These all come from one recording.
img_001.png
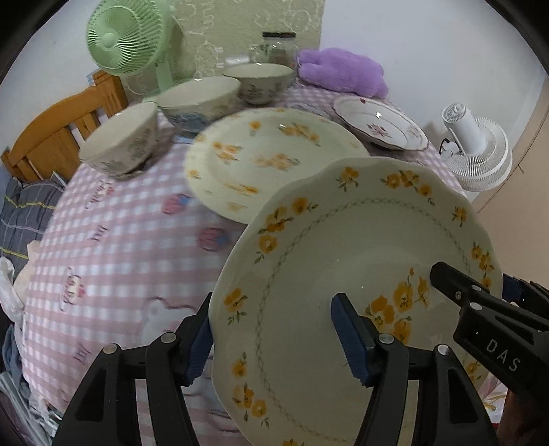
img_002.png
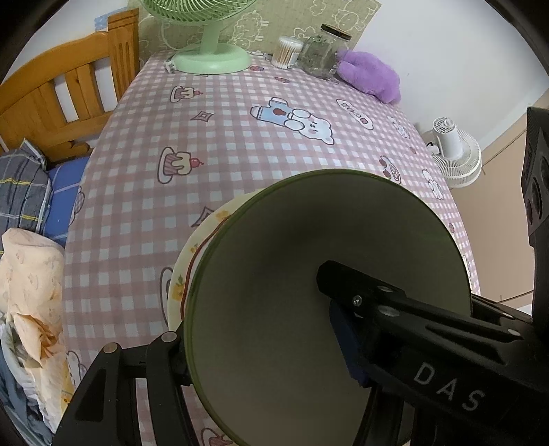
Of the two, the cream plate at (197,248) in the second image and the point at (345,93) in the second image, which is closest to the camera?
The cream plate at (197,248) in the second image.
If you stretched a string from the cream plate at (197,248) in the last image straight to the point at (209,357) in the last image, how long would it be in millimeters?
92 millimetres.
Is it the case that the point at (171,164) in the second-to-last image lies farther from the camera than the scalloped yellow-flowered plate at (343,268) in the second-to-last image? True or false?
True.
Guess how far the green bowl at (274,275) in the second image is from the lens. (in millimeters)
105 millimetres.
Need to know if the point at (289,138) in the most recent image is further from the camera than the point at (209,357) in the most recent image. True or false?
True.
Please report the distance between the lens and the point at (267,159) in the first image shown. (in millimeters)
247 millimetres.
